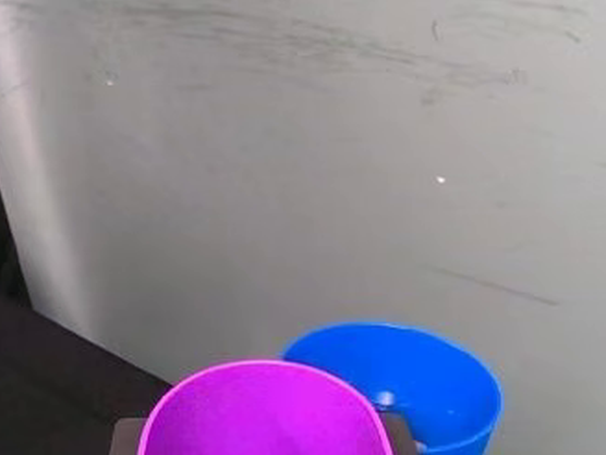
**Is the spot at pixel (387, 313) nearer to the camera than the spot at pixel (390, 104), or the other way round? Use a full sentence.**
Comparing the spot at pixel (390, 104) and the spot at pixel (387, 313), the smaller distance from the camera belongs to the spot at pixel (390, 104).

**Who's farther from the camera here, the spot at pixel (333, 178) or the spot at pixel (95, 169)? Use a full sentence.**
Between the spot at pixel (333, 178) and the spot at pixel (95, 169), the more distant from the lens is the spot at pixel (95, 169).

**What depth does the camera see the spot at pixel (503, 339) at? Use a full sentence.**
Relative to the camera, the spot at pixel (503, 339) sits at a depth of 68.2 centimeters.

